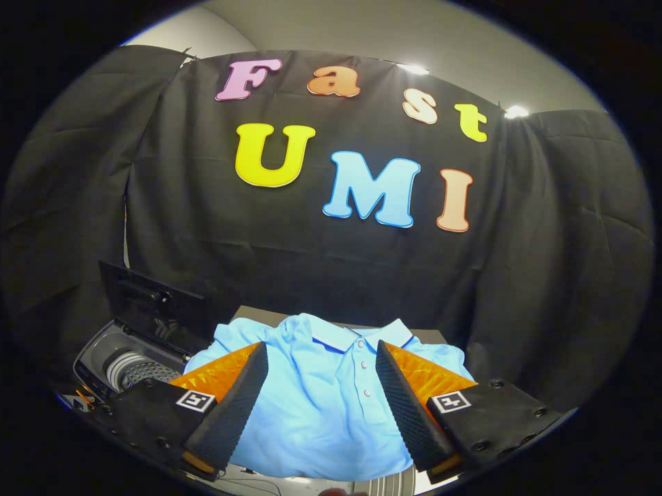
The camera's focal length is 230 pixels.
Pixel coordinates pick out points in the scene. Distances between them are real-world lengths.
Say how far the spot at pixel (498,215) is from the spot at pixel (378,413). Roughly 986 millimeters.
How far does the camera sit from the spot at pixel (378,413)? That's 179 millimeters.
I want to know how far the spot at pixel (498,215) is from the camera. The spot at pixel (498,215) sits about 782 millimeters away.
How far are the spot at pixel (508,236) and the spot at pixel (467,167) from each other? I'd say 381 millimeters.
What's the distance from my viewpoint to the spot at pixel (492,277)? The depth is 772 millimeters.
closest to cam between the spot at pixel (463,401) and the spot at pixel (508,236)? Should be the spot at pixel (463,401).
